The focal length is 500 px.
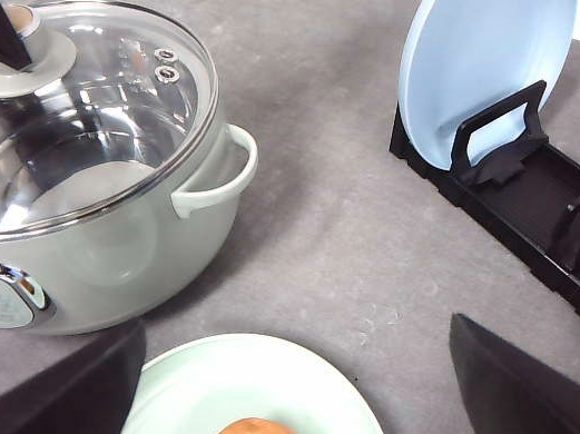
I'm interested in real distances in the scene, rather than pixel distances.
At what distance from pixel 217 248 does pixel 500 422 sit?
1.023ft

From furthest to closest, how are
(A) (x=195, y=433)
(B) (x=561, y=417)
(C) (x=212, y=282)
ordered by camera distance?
1. (C) (x=212, y=282)
2. (A) (x=195, y=433)
3. (B) (x=561, y=417)

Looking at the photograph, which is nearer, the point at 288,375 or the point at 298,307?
the point at 288,375

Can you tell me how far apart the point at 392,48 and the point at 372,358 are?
0.396m

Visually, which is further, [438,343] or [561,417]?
[438,343]

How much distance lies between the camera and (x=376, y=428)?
31.5cm

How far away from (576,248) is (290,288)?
22.8 cm

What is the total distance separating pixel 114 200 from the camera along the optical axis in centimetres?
29.3

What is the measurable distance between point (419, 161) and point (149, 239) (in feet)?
0.872

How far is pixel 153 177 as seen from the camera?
302 millimetres

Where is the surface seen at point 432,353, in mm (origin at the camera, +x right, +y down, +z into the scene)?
(105, 101, 372)

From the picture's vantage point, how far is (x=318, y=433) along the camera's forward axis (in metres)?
0.335

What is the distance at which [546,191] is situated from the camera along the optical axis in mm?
455

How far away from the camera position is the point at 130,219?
30.5 centimetres

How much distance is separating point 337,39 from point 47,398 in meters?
0.602

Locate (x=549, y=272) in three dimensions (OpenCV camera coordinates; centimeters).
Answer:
(20.3, 4.3, 39.4)

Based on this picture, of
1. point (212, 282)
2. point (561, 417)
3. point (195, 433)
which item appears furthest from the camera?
point (212, 282)

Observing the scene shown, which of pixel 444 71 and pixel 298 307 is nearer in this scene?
pixel 298 307

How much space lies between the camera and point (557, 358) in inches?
14.44

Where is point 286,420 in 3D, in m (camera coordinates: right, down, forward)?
(-0.002, 0.137, 0.342)

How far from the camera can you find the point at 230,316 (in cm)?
39.4

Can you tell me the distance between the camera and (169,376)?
34.8 centimetres

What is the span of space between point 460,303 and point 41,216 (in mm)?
353
